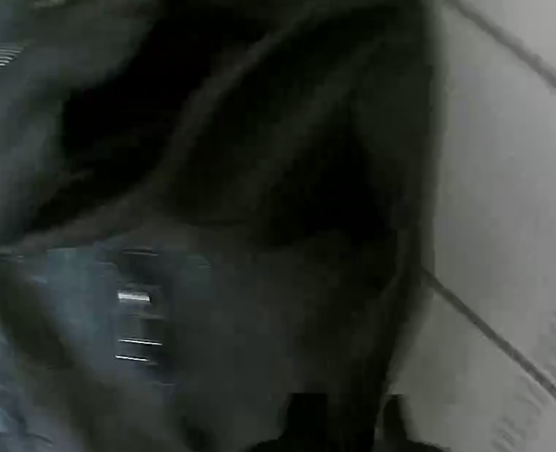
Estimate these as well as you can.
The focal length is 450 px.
Which of pixel x=432, y=118 and pixel x=333, y=284 is at the front, depth-wise?

Pixel x=432, y=118

For this image, determine the depth of pixel x=193, y=233.

0.130 m

Check whether the distance from the camera to pixel x=435, y=227 is below 0.24 m. Answer yes or no.

Yes

